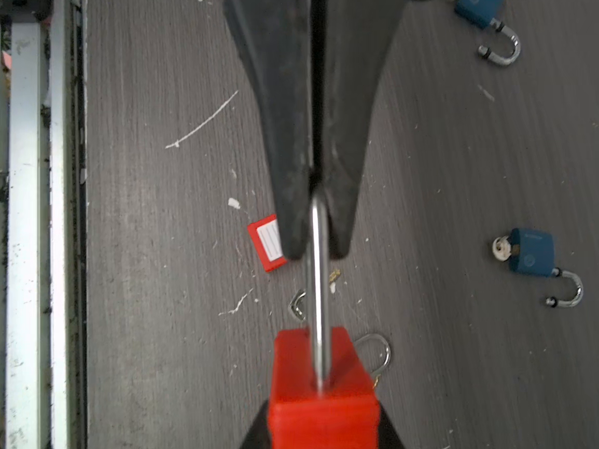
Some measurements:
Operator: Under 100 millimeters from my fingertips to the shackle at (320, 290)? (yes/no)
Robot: Yes.
